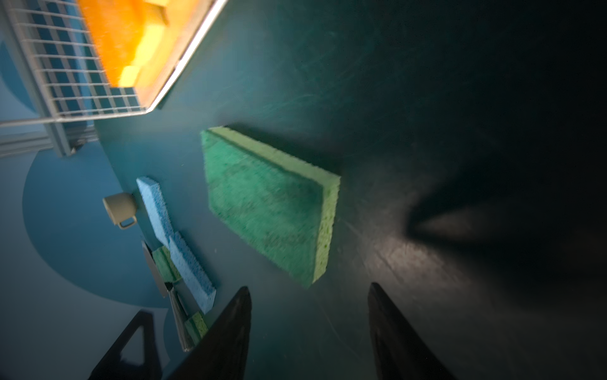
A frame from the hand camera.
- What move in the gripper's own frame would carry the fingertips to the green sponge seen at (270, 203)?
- Travel 0.022 m to the left, 0.016 m up and 0.049 m forward.
